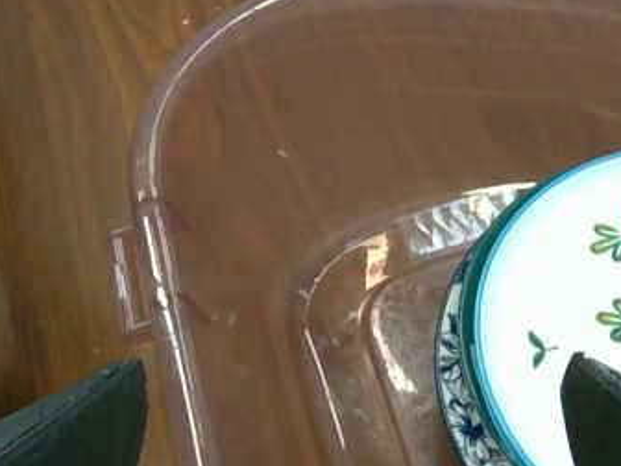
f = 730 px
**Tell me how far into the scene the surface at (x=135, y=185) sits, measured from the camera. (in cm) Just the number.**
27.6

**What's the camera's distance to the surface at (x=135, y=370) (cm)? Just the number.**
14.7

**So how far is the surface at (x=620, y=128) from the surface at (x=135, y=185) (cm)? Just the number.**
27.0

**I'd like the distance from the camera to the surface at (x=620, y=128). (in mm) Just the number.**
399

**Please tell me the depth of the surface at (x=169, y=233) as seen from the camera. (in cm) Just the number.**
26.7

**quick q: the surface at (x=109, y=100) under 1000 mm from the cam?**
yes

